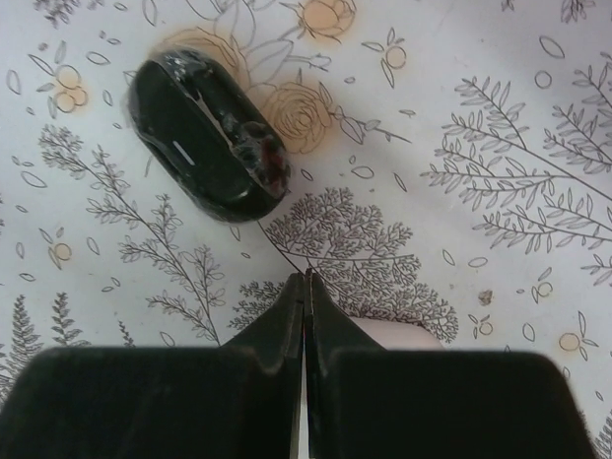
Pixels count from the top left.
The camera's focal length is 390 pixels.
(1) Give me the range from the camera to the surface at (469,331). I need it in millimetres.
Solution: Approx. 162 millimetres
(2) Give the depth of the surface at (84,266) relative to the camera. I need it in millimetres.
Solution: Approx. 167 millimetres
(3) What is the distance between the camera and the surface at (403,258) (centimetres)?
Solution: Approx. 15.8 centimetres
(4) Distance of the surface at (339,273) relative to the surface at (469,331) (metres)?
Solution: Approx. 0.061 metres
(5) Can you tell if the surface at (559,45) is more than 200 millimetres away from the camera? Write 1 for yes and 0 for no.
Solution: 0
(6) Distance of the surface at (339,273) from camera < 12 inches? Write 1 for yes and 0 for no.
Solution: 1
